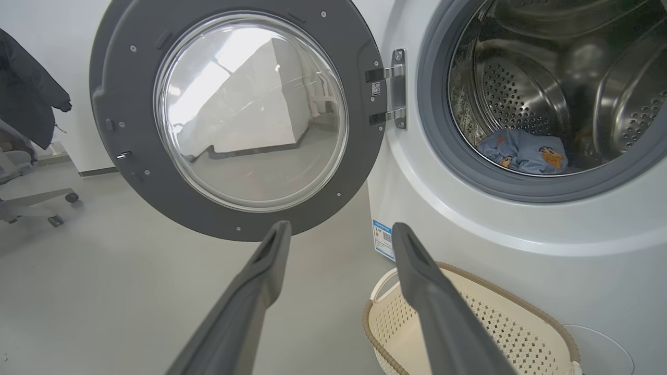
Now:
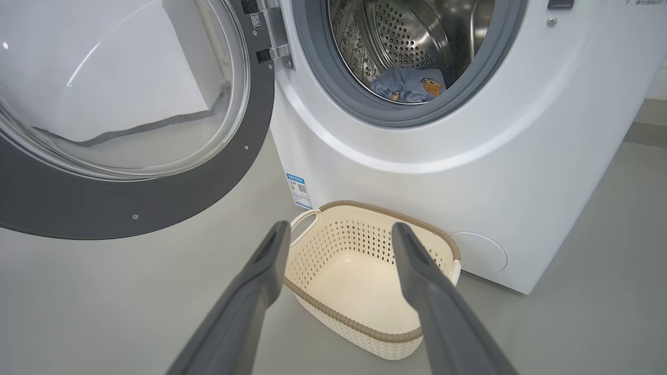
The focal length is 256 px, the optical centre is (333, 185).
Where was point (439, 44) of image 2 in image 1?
[554, 106]
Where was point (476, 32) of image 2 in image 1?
[602, 101]
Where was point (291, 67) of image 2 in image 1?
[402, 128]
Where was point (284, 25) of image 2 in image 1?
[405, 91]
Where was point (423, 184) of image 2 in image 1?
[538, 265]
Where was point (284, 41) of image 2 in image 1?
[401, 105]
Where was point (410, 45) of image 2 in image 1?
[520, 105]
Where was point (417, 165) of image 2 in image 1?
[533, 243]
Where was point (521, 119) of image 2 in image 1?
out of view
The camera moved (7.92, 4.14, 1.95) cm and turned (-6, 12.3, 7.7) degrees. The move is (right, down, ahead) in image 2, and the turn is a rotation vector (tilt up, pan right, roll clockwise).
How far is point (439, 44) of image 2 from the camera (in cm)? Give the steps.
Same point in image 1: (554, 106)
Lens distortion: too large to triangulate
Depth ~ 57.0 cm
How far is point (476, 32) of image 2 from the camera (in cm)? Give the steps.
Same point in image 1: (602, 101)
Lens distortion: too large to triangulate
Depth ~ 52.8 cm
